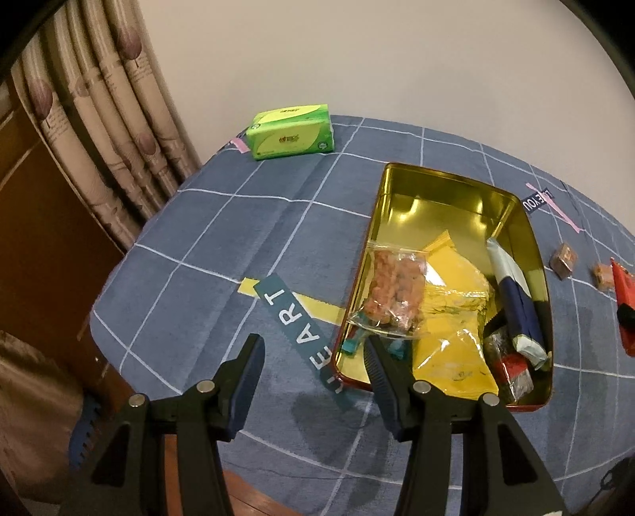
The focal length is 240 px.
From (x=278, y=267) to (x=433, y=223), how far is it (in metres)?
0.180

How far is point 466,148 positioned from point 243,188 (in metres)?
0.406

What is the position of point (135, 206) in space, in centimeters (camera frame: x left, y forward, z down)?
(56.6, 60.5, -21.6)

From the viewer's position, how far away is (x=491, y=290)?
0.585 ft

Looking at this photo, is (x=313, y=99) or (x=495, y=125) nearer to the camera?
(x=495, y=125)

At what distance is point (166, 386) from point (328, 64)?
58.9 centimetres

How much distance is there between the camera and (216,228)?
0.290 m

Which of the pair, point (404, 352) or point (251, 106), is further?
point (251, 106)

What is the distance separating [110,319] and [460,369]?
0.379m

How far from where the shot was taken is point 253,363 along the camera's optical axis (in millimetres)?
94

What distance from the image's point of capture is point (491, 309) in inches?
6.88

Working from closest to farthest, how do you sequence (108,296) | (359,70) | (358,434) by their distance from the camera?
(358,434), (108,296), (359,70)

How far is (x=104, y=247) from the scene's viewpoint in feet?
1.820

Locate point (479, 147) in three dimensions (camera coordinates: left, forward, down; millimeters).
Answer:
(-326, 348, -249)

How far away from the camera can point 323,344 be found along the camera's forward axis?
197 millimetres

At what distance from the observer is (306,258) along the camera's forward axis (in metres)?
0.243

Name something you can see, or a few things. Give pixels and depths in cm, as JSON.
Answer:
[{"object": "green tissue pack", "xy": [290, 131], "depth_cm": 32.6}]

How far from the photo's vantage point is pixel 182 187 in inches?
14.46
